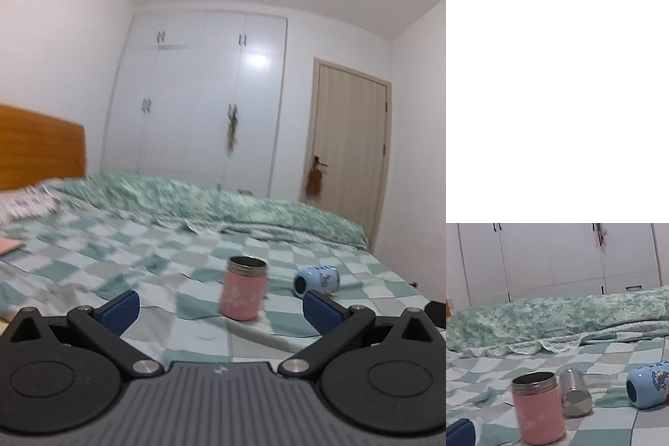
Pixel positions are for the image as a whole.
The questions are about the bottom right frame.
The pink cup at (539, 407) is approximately 7.7 centimeters in width.
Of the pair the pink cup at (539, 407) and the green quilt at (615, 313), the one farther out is the green quilt.
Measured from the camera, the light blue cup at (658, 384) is 55.1 centimeters away.
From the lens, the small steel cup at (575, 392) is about 59.0 centimeters away.
